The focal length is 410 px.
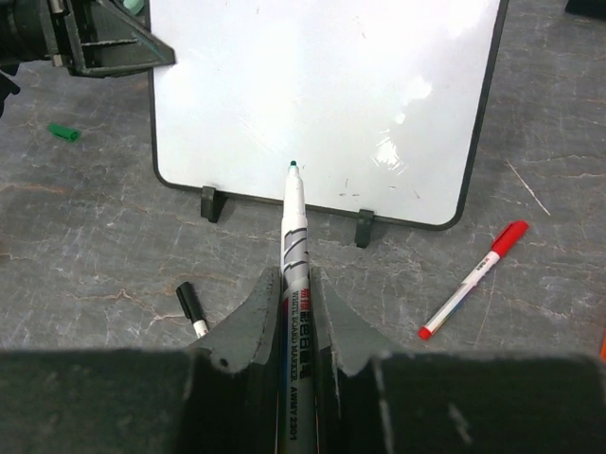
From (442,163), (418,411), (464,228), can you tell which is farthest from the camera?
(464,228)

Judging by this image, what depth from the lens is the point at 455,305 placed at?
339 mm

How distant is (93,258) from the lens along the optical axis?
414 mm

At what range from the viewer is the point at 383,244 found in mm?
381

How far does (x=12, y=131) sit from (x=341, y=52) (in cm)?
43.8

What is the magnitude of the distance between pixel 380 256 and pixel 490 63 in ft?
0.59

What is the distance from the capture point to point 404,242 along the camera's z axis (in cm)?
38.0

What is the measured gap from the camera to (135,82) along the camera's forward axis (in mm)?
524

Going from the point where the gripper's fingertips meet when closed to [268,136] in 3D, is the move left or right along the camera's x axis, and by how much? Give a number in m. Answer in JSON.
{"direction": "left", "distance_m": 0.030}

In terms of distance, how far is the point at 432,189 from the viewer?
0.34 m

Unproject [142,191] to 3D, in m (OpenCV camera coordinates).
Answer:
(-0.175, -0.039, 0.444)

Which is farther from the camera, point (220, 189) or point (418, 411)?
point (220, 189)

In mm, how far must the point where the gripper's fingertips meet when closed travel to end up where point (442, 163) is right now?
229

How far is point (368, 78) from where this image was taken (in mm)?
331

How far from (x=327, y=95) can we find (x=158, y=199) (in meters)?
0.21

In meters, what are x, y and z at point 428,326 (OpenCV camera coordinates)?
(0.103, 0.082, 0.334)

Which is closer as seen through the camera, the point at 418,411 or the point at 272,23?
the point at 418,411

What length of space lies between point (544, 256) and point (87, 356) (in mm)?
398

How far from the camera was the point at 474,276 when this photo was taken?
347 mm

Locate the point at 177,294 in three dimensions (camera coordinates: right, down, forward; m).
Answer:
(-0.115, 0.062, 0.374)

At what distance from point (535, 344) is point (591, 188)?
0.539 ft

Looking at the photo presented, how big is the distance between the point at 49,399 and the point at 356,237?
34.7 cm

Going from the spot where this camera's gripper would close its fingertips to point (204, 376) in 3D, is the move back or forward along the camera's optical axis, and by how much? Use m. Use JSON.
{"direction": "back", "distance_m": 0.117}

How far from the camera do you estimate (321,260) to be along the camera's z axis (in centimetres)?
38.2

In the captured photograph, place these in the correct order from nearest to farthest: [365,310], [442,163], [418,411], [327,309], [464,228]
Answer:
1. [418,411]
2. [327,309]
3. [442,163]
4. [365,310]
5. [464,228]

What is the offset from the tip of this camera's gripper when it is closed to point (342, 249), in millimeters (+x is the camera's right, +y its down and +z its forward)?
(38, 3, 235)

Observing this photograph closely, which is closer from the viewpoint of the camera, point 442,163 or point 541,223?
point 442,163
